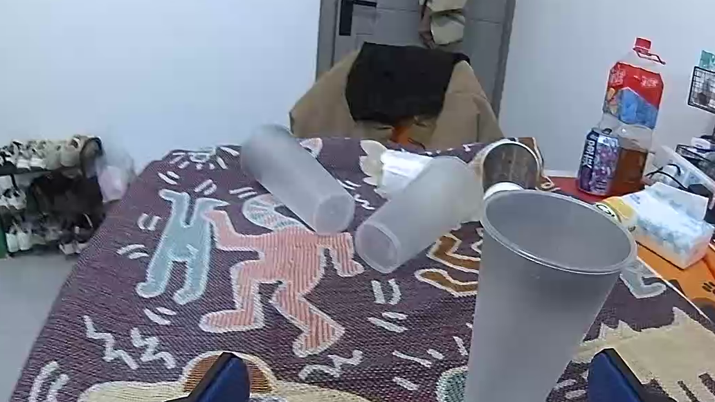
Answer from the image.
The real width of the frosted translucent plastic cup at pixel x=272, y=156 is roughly 7 cm.
